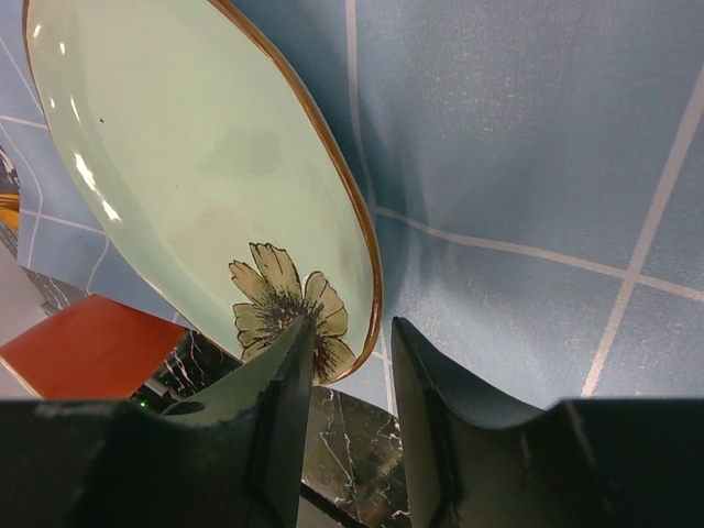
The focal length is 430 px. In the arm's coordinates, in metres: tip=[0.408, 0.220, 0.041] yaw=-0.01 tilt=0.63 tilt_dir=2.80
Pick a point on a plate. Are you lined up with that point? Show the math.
Plate: at (199, 151)
Going straight down, the gripper lands at: (371, 304)
Error right in the picture ≈ -0.091 m
Error up in the picture ≈ 0.034 m
Picture right, in the arm's axes = (cos(yaw), sin(yaw)) = (cos(-0.01), sin(-0.01)) = (1.000, -0.010)
Picture up, in the arm's axes = (-sin(yaw), cos(yaw)) = (0.010, 1.000)
Move = error right × picture right + error up × picture up = -0.091 × (1.000, -0.010) + 0.034 × (0.010, 1.000) = (-0.091, 0.035) m
Target = tip + move = (0.408, 0.220) + (-0.091, 0.035) = (0.317, 0.255) m
Length of the move = √((-0.091)² + 0.035²) = 0.097 m
Lined up (within 0.02 m)? 0.097 ≥ 0.02, so no
